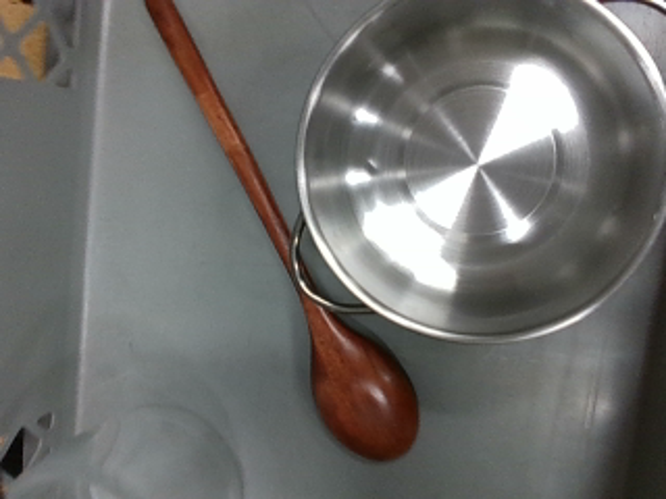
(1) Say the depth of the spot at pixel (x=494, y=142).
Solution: The camera sees the spot at pixel (x=494, y=142) at a depth of 10.1 in.
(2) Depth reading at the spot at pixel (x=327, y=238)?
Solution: Along the camera's viewing axis, the spot at pixel (x=327, y=238) is 8.9 in out.
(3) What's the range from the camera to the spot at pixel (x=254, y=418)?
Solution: The z-distance from the camera to the spot at pixel (x=254, y=418) is 11.8 in.
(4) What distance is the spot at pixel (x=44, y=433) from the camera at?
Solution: The distance from the camera to the spot at pixel (x=44, y=433) is 11.7 in.
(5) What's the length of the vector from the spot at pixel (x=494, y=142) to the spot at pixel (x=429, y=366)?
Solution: Straight-line distance, the spot at pixel (x=494, y=142) to the spot at pixel (x=429, y=366): 3.9 in.
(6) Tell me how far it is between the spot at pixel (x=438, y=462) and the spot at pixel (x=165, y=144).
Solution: Measured in 3D, the distance from the spot at pixel (x=438, y=462) to the spot at pixel (x=165, y=144) is 7.4 in.
